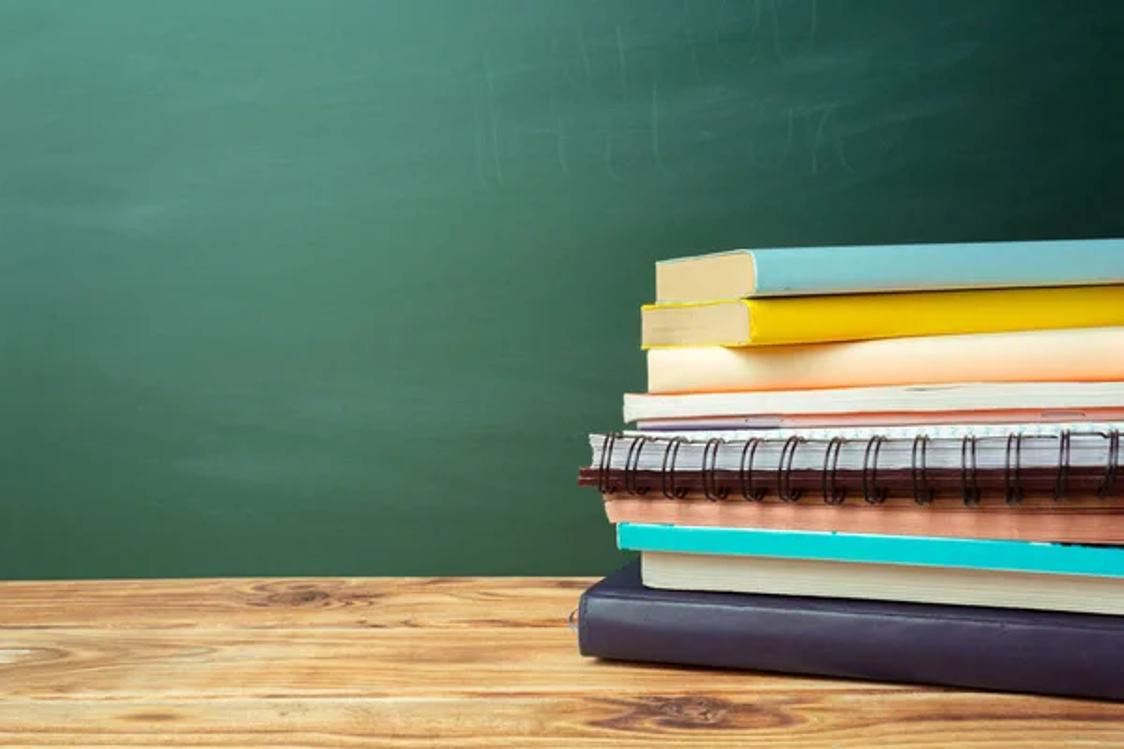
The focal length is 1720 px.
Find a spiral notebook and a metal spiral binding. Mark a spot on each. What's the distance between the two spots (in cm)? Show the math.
Spiral notebook: at (868, 463), depth ≈ 47.0 cm
Metal spiral binding: at (1012, 470), depth ≈ 45.3 cm
Offset in the image plane ≈ 3.5 cm
Depth offset = 47.0 - 45.3 = 1.7 cm
Total distance = √(offset in the image plane² + depth offset²) = √(3.5² + 1.7²) = 3.9 cm
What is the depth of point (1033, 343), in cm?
47.7
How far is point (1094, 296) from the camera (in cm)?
49.9
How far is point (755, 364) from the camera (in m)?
0.502
